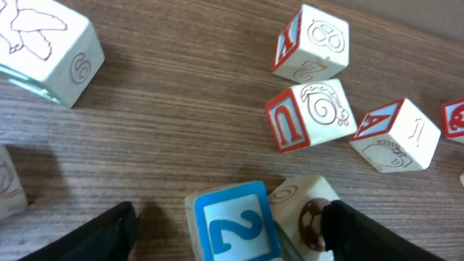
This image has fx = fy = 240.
If I poke the left side of the blue-marked cube at pixel (229,214), as seen in the image, does it move closer to the pale cube at pixel (395,138)? Return JSON. Answer: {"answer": "yes"}
Moving the blue-marked cube at pixel (229,214) only sideways to close the gap with the pale cube at pixel (395,138), does it go left or right? Return JSON. Answer: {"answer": "right"}
